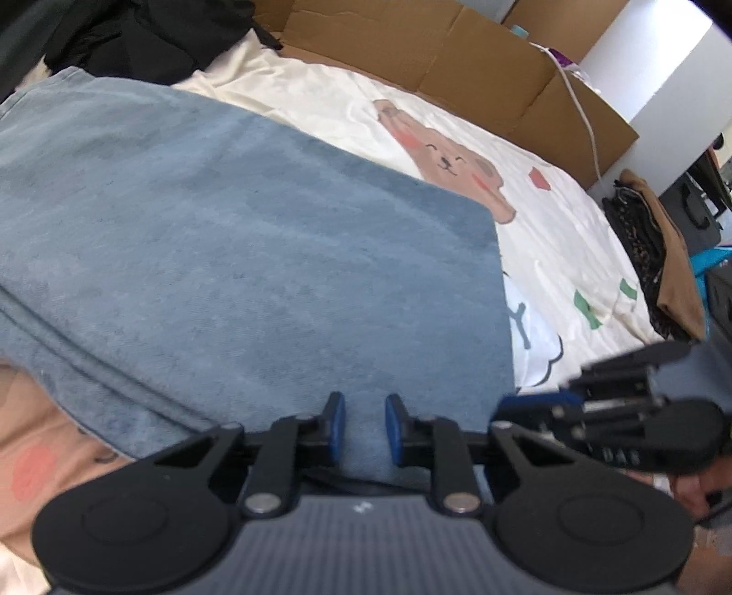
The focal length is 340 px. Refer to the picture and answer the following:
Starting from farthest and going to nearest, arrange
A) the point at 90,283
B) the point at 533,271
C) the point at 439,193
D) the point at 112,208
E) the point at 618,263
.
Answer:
1. the point at 618,263
2. the point at 533,271
3. the point at 439,193
4. the point at 112,208
5. the point at 90,283

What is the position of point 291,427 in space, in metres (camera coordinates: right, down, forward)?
(-0.019, 0.032, 0.097)

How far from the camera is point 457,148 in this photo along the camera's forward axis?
436mm

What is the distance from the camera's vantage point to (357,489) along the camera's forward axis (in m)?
0.147

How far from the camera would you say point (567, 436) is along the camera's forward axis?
158 mm

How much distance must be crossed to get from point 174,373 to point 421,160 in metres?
0.358

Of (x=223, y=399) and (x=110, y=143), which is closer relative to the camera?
(x=223, y=399)

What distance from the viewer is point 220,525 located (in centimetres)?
5.0

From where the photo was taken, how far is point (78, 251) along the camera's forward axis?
0.479ft

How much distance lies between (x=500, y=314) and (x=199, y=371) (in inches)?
8.75

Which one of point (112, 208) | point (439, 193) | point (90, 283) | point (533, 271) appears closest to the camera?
point (90, 283)

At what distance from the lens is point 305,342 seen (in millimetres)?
186

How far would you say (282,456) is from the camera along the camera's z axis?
0.079 m

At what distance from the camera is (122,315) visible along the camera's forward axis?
0.469 ft

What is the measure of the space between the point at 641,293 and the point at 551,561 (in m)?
0.669

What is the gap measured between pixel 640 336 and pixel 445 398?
0.456m

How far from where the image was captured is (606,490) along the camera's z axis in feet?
0.169

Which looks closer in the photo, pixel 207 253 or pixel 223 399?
pixel 223 399

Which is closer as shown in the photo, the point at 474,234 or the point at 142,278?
the point at 142,278

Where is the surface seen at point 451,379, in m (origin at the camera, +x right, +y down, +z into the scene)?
(0.060, 0.036, 0.206)

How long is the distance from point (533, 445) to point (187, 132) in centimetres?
29.4

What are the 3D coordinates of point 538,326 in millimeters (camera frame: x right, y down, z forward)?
(176, 4, 292)

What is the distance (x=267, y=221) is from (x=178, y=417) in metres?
0.142
